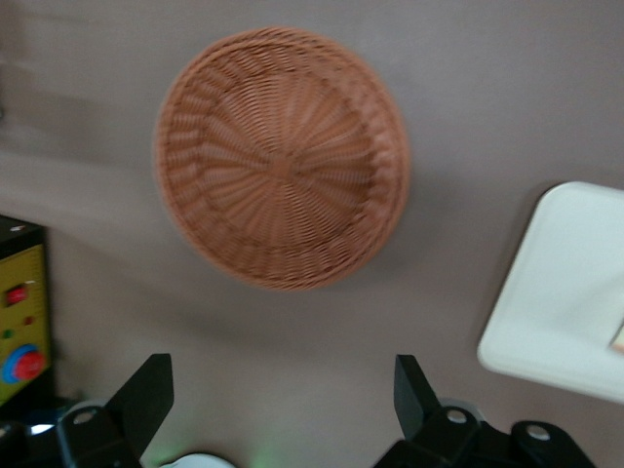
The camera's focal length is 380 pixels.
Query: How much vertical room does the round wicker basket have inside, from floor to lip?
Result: ~4.8 cm
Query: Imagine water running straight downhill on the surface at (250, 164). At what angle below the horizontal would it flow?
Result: ~1°
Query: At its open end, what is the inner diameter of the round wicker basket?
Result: ~27.4 cm
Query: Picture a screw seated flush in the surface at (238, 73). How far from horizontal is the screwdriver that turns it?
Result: ~42°
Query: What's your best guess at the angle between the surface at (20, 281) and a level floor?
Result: ~90°
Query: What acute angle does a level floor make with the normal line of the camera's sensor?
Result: ~69°
